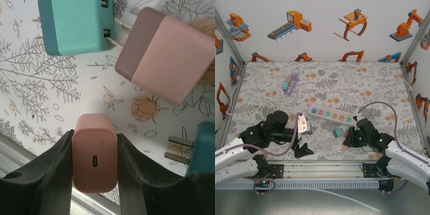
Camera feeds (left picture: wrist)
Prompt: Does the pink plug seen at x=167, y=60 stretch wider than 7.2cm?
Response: No.

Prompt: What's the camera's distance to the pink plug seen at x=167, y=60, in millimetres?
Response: 112mm.

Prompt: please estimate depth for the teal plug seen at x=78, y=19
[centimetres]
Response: 13.1cm.

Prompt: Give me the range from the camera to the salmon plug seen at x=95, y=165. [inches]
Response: 5.0in.

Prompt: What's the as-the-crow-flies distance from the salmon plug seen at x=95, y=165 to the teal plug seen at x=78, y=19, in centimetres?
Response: 9.0cm.

